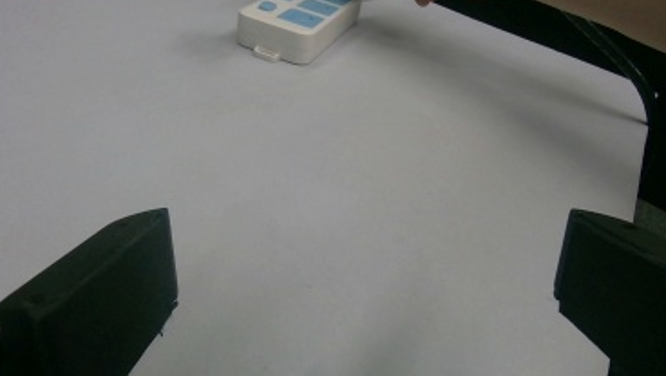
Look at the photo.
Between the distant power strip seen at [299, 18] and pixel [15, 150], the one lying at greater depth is the distant power strip seen at [299, 18].
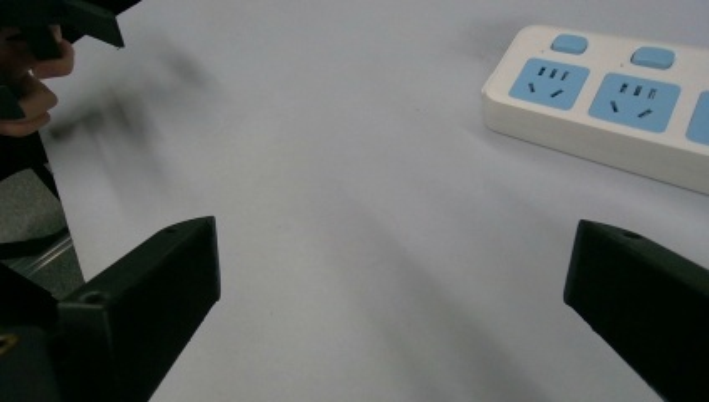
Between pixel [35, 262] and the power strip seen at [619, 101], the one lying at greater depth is pixel [35, 262].
